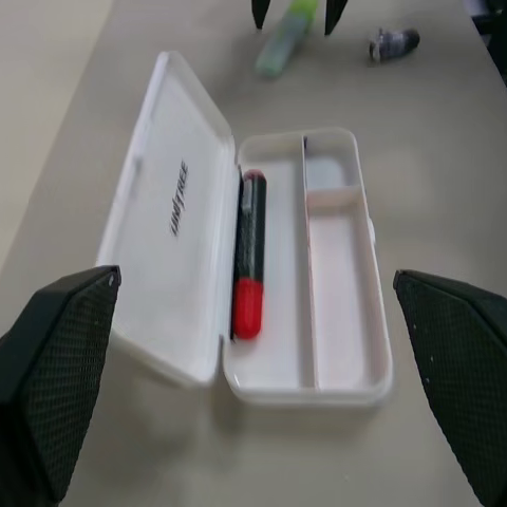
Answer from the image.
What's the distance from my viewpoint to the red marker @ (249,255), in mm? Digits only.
243
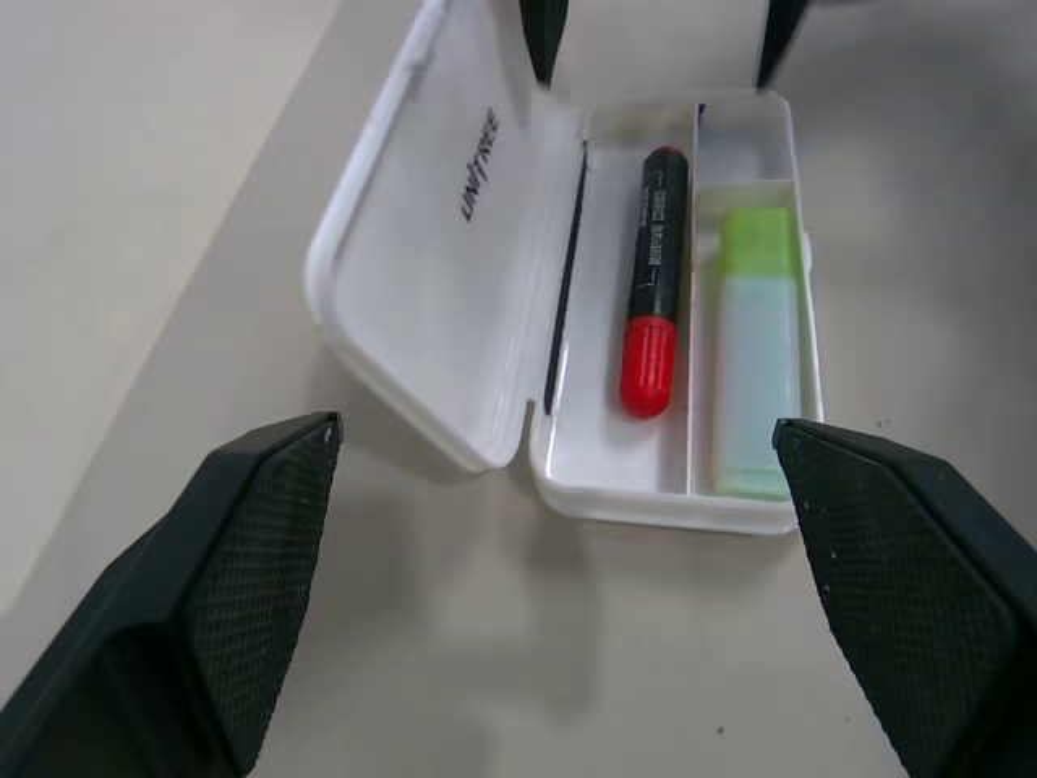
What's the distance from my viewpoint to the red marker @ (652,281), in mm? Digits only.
210
